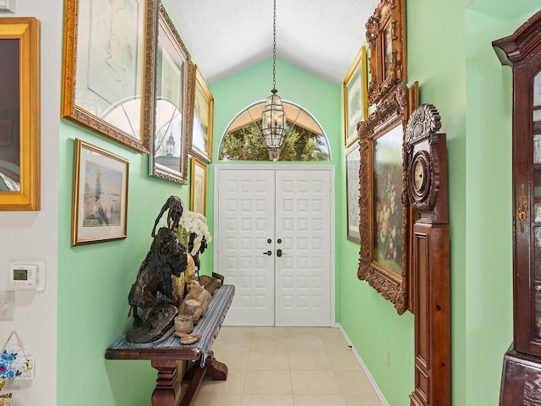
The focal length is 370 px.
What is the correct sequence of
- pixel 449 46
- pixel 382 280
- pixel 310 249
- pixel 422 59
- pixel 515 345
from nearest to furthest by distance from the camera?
pixel 515 345 < pixel 449 46 < pixel 422 59 < pixel 382 280 < pixel 310 249

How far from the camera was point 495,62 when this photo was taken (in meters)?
1.62

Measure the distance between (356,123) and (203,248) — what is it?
7.04 feet

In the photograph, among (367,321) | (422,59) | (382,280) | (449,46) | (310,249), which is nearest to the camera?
(449,46)

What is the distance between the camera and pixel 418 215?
2178 mm

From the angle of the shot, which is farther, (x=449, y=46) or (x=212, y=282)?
(x=212, y=282)

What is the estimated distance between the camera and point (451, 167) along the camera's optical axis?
178 centimetres

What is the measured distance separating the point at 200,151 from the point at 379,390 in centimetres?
288

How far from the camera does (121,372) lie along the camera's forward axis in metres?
2.05

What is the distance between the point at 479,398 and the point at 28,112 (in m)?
2.22

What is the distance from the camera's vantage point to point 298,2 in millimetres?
3256

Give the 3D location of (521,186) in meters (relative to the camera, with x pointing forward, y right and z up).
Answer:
(1.42, 0.97, 0.06)

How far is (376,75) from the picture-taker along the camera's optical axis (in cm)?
284

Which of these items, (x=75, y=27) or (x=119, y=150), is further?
(x=119, y=150)

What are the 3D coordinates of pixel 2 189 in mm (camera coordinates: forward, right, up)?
(1382, -1009, 53)

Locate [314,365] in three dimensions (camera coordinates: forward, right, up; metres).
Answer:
(3.57, 0.42, -1.59)

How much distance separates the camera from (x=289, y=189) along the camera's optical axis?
4.86 m

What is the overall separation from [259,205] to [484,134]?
341cm

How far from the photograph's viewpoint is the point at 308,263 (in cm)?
483

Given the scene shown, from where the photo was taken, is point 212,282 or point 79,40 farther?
point 212,282

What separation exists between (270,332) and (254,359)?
0.83 meters

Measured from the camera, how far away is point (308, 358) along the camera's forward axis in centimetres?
376

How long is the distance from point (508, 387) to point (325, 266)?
341 centimetres
